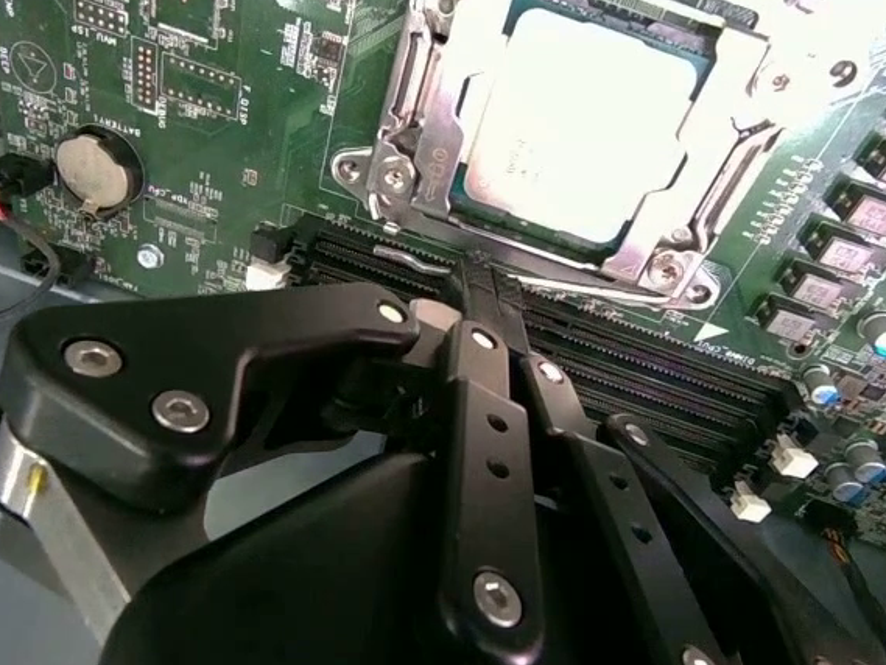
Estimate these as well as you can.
Check whether the width of the cpu at (598, 116) is under 2.8 centimeters. Answer yes or no. No.
I need the actual distance from the green board at (172, 61) to the cpu at (598, 116), not the on-screen one. Round it. Answer in a sentence. The estimated distance from the cpu at (598, 116) to the green board at (172, 61) is 10 centimeters.
How far does the camera sit from the green board at (172, 61)? Round it. Answer in a sentence. The camera's distance to the green board at (172, 61) comes out to 15 centimeters.
